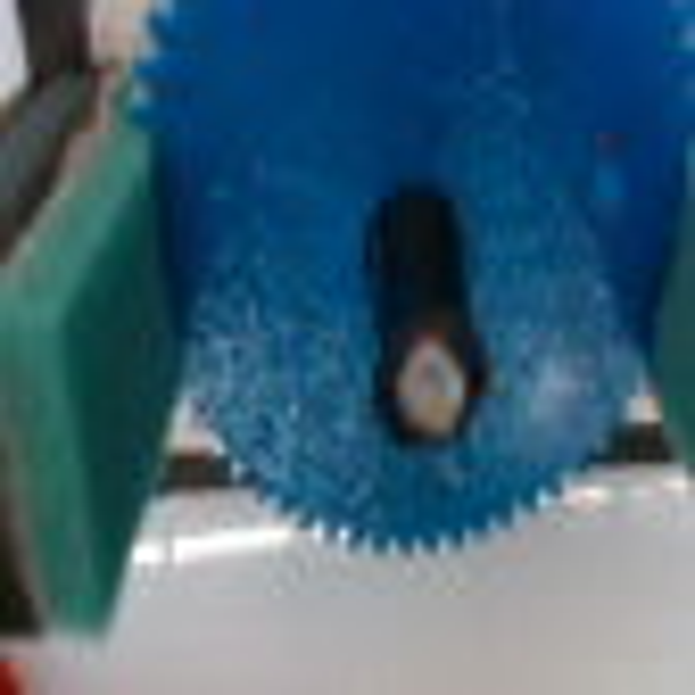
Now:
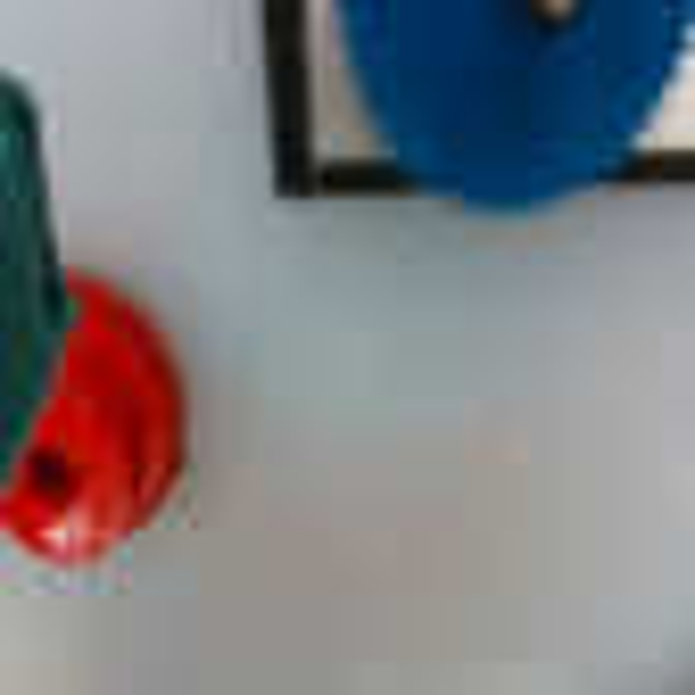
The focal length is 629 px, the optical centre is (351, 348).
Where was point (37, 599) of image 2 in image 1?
out of view
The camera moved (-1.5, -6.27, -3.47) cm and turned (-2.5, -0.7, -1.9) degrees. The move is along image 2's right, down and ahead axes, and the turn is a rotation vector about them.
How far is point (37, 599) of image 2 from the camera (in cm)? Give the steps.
Same point in image 1: out of view, so can't triangulate
Estimated depth ~ 37.3 cm
